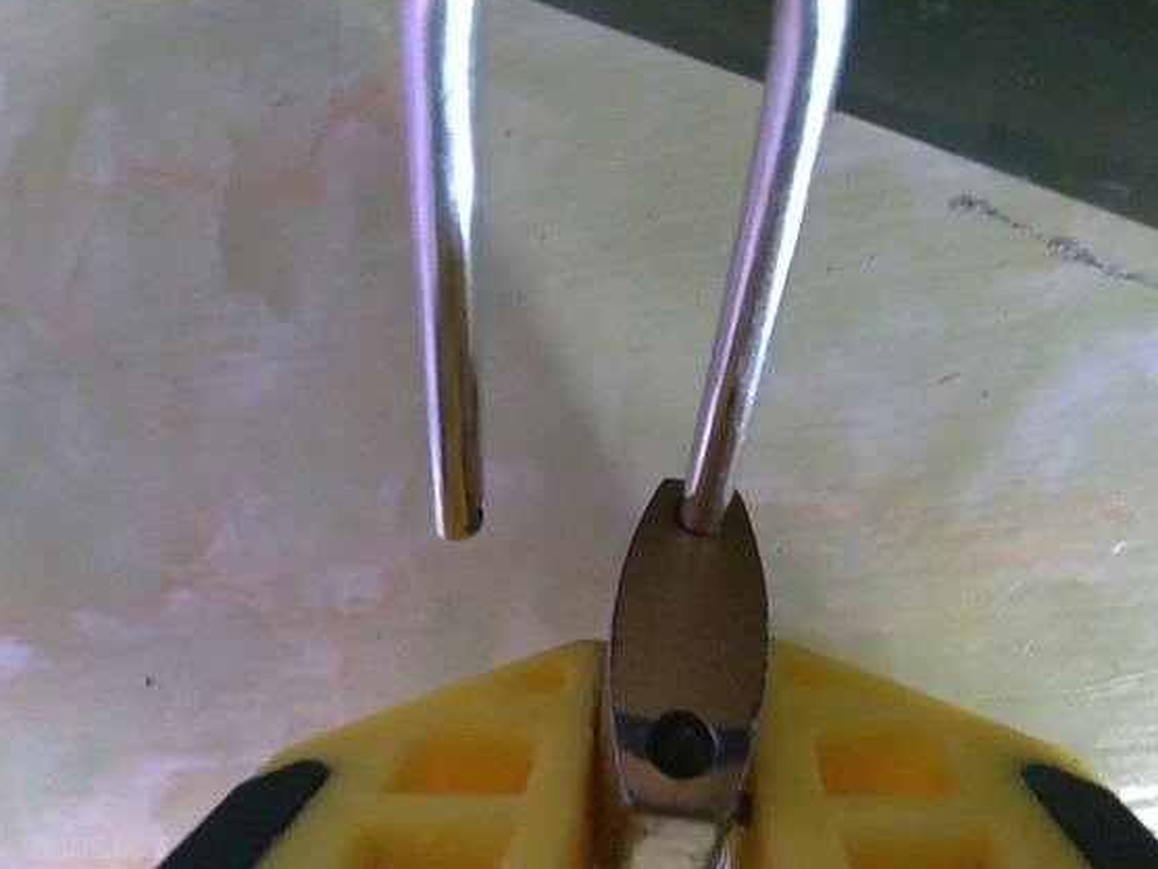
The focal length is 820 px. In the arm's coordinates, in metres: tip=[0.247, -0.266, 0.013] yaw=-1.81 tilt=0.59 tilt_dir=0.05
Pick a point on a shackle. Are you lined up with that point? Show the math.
Shackle: at (782, 186)
Where the gripper would land: (669, 628)
Offset right in the picture ~ 0.014 m
Offset up in the picture ~ 0.043 m
Picture right, in the arm's axes = (cos(yaw), sin(yaw)) = (cos(-1.81), sin(-1.81)) = (-0.237, -0.972)
Picture up, in the arm's axes = (-sin(yaw), cos(yaw)) = (0.972, -0.237)
Move = offset right * picture right + offset up * picture up = 0.014 * (-0.237, -0.972) + 0.043 * (0.972, -0.237) = (0.038, -0.024) m
Target = tip + move = (0.247, -0.266) + (0.038, -0.024) = (0.285, -0.290) m
Length of the move = sqrt(0.038**2 + (-0.024)**2) = 0.045 m
Lined up (within 0.02 m)? 0.045 >= 0.02, so no
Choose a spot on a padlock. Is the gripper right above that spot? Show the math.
Padlock: at (690, 649)
Where the gripper would land: (669, 628)
Offset right in the picture ~ 0.006 m
Offset up in the picture ~ 0.005 m, after correcting for the viewing angle (in raw pixels, the point is below the landing spot)
Picture right, in the arm's axes = (cos(yaw), sin(yaw)) = (cos(-1.81), sin(-1.81)) = (-0.237, -0.972)
Picture up, in the arm's axes = (-sin(yaw), cos(yaw)) = (0.972, -0.237)
Move = offset right * picture right + offset up * picture up = 0.006 * (-0.237, -0.972) + 0.005 * (0.972, -0.237) = (0.003, -0.007) m
Target = tip + move = (0.247, -0.266) + (0.003, -0.007) = (0.250, -0.273) m
Length of the move = sqrt(0.003**2 + (-0.007)**2) = 0.008 m
Lined up (within 0.02 m)? 0.008 < 0.02, so yes
